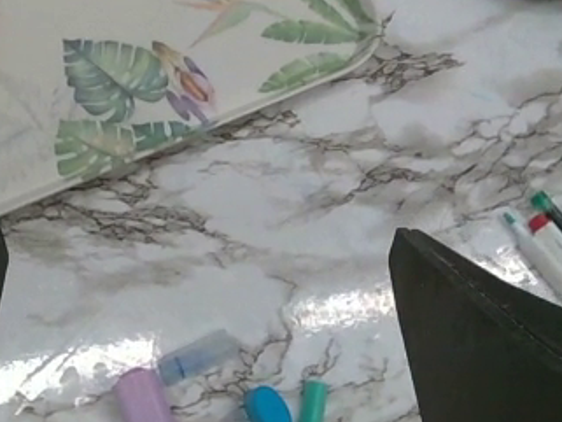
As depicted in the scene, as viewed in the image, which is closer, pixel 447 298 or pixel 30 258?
pixel 447 298

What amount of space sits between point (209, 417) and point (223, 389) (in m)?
0.016

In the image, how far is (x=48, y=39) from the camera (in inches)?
16.01

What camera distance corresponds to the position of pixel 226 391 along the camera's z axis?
0.371 meters

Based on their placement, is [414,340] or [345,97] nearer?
[414,340]

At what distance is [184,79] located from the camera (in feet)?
1.366

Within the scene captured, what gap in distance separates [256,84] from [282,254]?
10.8 centimetres

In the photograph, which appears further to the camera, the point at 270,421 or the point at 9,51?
the point at 9,51

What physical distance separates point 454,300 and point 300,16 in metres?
0.362

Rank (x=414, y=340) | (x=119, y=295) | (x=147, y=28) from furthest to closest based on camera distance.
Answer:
1. (x=147, y=28)
2. (x=119, y=295)
3. (x=414, y=340)

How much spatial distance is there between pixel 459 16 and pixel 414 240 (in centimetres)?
37.5

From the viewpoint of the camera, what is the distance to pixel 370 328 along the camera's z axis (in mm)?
396

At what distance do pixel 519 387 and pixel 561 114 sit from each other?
1.352 ft

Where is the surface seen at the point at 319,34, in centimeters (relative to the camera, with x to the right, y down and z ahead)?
(2.5, -11.6, 44.6)

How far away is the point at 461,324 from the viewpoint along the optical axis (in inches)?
4.36

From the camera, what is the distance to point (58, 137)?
390 millimetres

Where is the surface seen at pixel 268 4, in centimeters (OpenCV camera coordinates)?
(-0.8, -13.6, 44.5)

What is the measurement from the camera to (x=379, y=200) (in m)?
0.420

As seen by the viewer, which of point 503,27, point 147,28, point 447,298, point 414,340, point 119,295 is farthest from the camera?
point 503,27

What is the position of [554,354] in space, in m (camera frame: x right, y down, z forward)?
(0.032, 0.017, 0.084)

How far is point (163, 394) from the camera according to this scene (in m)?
0.352

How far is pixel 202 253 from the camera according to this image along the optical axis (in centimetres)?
39.1

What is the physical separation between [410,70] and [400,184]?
0.268ft
